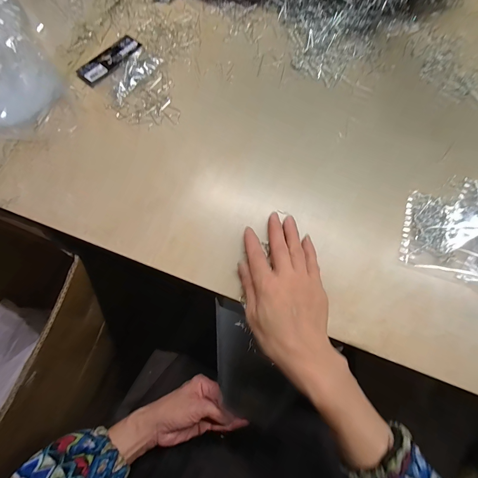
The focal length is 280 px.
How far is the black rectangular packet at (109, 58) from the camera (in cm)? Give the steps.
Edge pixels: (82, 80), (136, 40)
Physical size ≈ 10.0 cm
Size in the image = √((136 - 82)² + (80 - 40)²) = 67 px
Depth = focal length · physical size / size in the image = 280 · 10.0 / 67 = 41.8 cm
